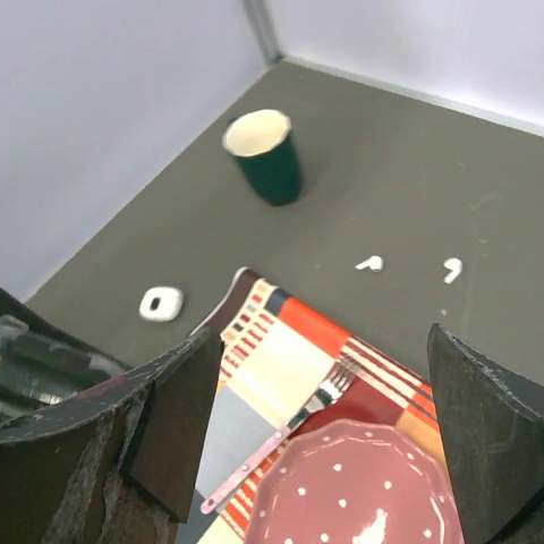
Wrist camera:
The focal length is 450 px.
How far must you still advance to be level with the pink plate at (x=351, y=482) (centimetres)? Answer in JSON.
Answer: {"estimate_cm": 3.9}
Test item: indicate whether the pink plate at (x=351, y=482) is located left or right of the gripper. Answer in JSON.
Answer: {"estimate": "right"}
